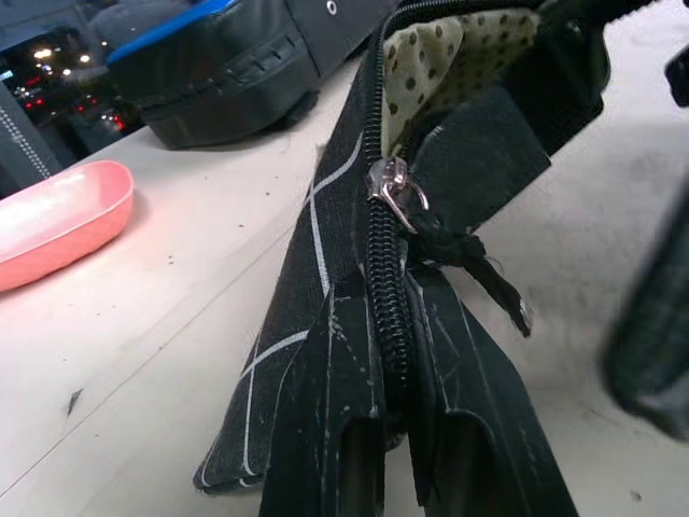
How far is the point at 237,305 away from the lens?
232mm

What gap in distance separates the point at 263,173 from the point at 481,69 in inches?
10.28

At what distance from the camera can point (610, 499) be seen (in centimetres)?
11.6

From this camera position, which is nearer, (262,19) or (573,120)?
(573,120)

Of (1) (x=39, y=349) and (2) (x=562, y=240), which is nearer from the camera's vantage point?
(2) (x=562, y=240)

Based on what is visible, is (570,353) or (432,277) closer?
(432,277)

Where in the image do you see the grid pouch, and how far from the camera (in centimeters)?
[322, 247], 10.7 centimeters

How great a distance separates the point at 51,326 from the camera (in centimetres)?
26.4

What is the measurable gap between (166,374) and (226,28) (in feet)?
0.94

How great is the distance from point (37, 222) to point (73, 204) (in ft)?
0.10

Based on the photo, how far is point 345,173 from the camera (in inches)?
4.10

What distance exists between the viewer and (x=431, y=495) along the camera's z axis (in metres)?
0.07

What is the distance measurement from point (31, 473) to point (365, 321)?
0.629 ft

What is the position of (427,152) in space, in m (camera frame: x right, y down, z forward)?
(0.020, -0.027, 0.104)

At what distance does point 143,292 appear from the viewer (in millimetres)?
267

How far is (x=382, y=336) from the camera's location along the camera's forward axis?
2.73 inches

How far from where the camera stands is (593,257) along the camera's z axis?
0.19 m

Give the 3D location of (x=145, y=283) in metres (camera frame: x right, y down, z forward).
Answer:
(-0.130, 0.015, 0.274)
